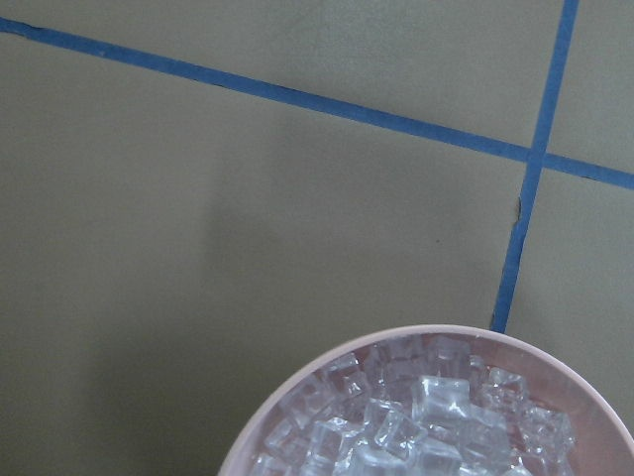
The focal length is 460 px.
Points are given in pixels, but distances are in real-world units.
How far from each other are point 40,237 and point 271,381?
173mm

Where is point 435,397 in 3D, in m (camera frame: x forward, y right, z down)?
(0.229, 0.058, 0.080)

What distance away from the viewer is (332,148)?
0.979 feet

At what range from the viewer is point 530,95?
305mm

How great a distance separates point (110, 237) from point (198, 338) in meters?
0.085

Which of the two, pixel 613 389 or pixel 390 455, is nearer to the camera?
pixel 390 455

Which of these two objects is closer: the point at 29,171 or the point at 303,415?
the point at 303,415

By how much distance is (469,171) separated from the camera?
0.302 m

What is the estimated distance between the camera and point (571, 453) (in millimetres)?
239

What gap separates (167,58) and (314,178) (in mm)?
122

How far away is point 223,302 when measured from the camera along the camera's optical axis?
29.3 centimetres

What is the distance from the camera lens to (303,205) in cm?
29.7

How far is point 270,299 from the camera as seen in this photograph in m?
0.294

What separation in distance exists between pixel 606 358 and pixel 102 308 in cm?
33.1

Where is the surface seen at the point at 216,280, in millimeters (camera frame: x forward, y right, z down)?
(293, -65, 28)

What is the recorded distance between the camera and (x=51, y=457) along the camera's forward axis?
0.286m

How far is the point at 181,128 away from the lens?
29.4 centimetres

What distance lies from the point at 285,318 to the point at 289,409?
0.210ft

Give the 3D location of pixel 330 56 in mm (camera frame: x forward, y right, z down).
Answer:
(299, 8, -118)

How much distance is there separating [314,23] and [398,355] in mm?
215

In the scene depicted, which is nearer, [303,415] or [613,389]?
[303,415]
